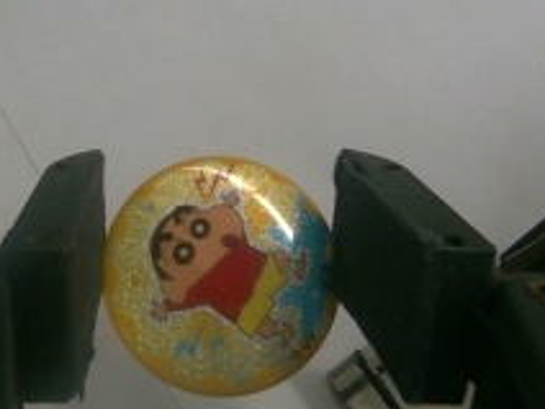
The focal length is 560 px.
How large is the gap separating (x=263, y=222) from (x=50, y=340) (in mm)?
37

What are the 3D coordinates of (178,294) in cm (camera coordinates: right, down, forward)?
(-1.4, 1.3, 8.4)

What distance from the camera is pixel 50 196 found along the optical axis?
0.079 metres

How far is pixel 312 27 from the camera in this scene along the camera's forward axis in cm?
24.7

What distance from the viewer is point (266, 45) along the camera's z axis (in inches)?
9.29

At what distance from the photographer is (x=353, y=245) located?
87mm

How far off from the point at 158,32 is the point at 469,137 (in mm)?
131

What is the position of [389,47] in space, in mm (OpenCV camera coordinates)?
(49, -68, 248)

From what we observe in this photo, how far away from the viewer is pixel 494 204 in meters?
0.217

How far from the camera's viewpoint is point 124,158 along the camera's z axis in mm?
196

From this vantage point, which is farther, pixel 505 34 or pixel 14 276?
pixel 505 34

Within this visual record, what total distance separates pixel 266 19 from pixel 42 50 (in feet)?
0.319

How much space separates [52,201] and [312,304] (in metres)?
0.042

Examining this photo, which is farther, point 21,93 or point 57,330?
point 21,93

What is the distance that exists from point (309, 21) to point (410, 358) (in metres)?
0.198

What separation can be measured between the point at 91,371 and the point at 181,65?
12.4 centimetres

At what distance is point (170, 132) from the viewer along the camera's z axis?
0.206 metres

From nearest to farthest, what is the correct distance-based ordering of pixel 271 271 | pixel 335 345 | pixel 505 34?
pixel 271 271 < pixel 335 345 < pixel 505 34

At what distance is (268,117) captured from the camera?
217 millimetres

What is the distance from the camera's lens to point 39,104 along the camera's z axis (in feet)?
0.660

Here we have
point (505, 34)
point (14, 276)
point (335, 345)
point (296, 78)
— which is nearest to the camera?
point (14, 276)

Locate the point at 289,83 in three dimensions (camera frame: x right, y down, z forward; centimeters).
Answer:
(0.6, -4.9, 22.8)

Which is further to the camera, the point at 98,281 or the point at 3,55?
the point at 3,55
